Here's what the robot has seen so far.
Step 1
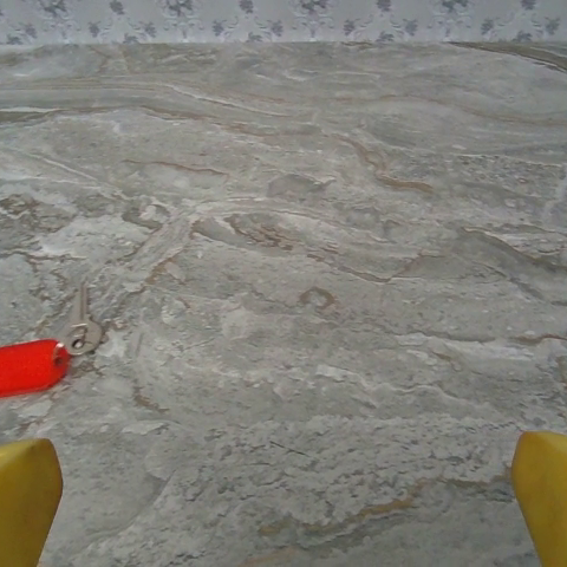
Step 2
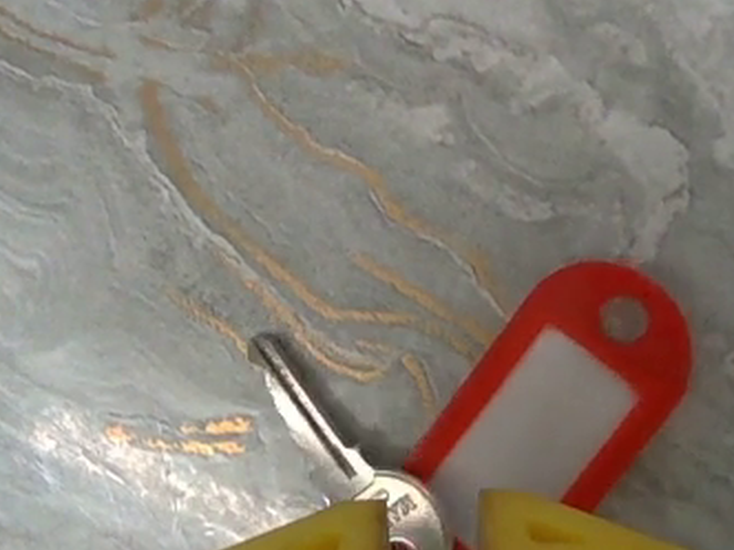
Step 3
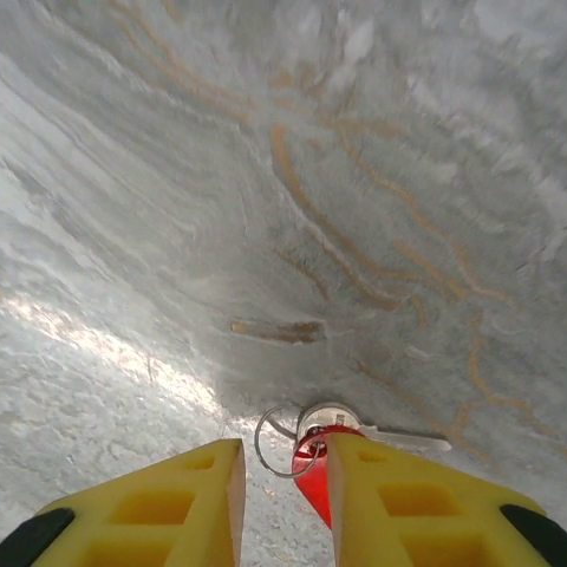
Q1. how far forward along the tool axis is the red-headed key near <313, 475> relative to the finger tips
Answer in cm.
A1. 2

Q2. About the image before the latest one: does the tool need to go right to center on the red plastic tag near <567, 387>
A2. yes

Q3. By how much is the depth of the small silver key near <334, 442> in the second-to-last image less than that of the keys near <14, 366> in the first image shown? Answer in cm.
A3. 6

